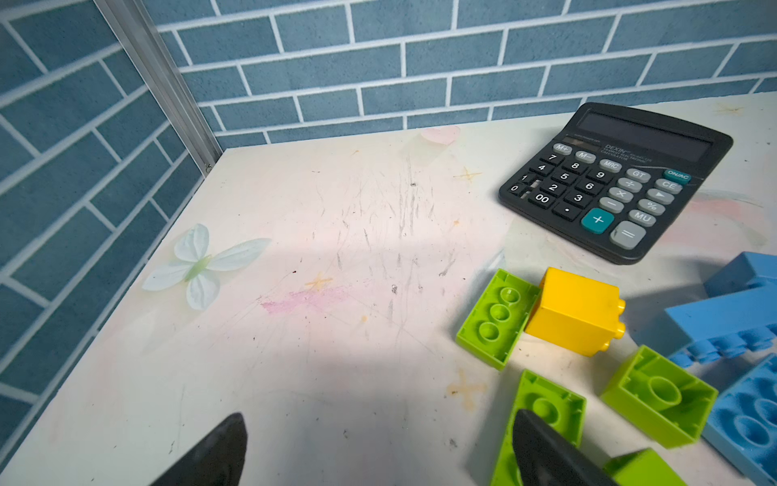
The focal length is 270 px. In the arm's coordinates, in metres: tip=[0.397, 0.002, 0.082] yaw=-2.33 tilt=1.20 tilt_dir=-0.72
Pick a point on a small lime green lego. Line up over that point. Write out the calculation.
Small lime green lego: at (662, 399)
Where the gripper would land: (389, 462)
Gap right in the image ≈ 0.145 m
Gap up in the image ≈ 0.020 m
Image right, in the arm's axes = (cos(yaw), sin(yaw)) = (cos(-2.33), sin(-2.33)) = (-0.688, -0.725)
Image up, in the arm's axes = (-sin(yaw), cos(yaw)) = (0.725, -0.688)
Move = gap right × image right + gap up × image up = 0.145 × (-0.688, -0.725) + 0.020 × (0.725, -0.688) = (-0.085, -0.119) m
Goal = tip + move = (0.397, 0.002) + (-0.085, -0.119) = (0.312, -0.117) m
Length of the move = √((-0.085)² + (-0.119)²) = 0.146 m
Already lined up (within 0.02 m)? 0.146 ≥ 0.02, so no
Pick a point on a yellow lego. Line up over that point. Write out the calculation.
Yellow lego: at (578, 308)
Where the gripper would land: (389, 462)
Gap right in the image ≈ 0.118 m
Gap up in the image ≈ 0.065 m
Image right, in the arm's axes = (cos(yaw), sin(yaw)) = (cos(-2.33), sin(-2.33)) = (-0.688, -0.725)
Image up, in the arm's axes = (-sin(yaw), cos(yaw)) = (0.725, -0.688)
Move = gap right × image right + gap up × image up = 0.118 × (-0.688, -0.725) + 0.065 × (0.725, -0.688) = (-0.034, -0.130) m
Goal = tip + move = (0.397, 0.002) + (-0.034, -0.130) = (0.363, -0.128) m
Length of the move = √((-0.034)² + (-0.130)²) = 0.134 m
Already lined up (within 0.02 m)? 0.134 ≥ 0.02, so no
